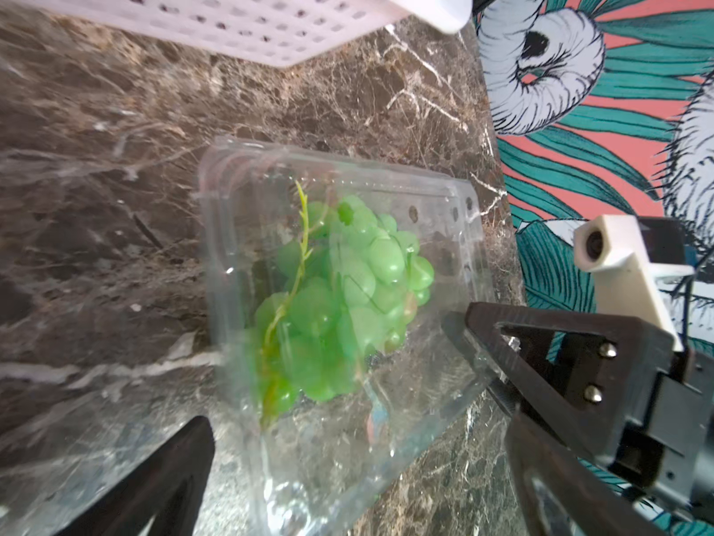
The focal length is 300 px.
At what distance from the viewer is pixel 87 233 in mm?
116

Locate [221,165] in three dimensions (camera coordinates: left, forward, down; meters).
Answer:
(0.071, 0.155, -0.050)

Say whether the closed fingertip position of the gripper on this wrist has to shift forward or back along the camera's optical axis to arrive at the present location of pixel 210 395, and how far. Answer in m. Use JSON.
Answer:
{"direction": "forward", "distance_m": 0.043}

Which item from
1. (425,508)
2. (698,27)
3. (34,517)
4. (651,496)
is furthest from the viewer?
(698,27)

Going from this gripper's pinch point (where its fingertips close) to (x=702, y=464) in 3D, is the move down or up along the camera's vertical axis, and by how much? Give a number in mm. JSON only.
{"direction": "down", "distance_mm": 33}

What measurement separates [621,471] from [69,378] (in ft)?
0.761

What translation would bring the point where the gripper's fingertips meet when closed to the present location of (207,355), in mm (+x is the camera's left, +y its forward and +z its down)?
(69, 44, -10)

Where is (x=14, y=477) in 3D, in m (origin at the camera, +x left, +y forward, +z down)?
(0.110, 0.097, 0.063)

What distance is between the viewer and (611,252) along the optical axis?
17.8 centimetres

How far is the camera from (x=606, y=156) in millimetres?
426

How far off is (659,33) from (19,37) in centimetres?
60.6

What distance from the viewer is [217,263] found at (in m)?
0.148

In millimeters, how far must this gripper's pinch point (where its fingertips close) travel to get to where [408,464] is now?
162

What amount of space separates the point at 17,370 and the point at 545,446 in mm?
163

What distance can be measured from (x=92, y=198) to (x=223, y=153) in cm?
6.0

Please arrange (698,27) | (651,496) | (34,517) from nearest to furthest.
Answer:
(34,517) < (651,496) < (698,27)

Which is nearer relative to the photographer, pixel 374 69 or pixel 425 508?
pixel 425 508

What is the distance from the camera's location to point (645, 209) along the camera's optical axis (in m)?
0.406

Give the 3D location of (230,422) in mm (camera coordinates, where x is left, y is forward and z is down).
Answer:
(60, 144, 68)

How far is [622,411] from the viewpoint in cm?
13.2

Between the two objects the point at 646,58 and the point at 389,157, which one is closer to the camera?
the point at 389,157

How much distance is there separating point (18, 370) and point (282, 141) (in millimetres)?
149

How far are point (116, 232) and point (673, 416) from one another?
24.7cm

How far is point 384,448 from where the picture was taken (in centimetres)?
21.2

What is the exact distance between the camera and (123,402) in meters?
0.118

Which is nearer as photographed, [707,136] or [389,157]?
[389,157]

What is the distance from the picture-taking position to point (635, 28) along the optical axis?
387 mm
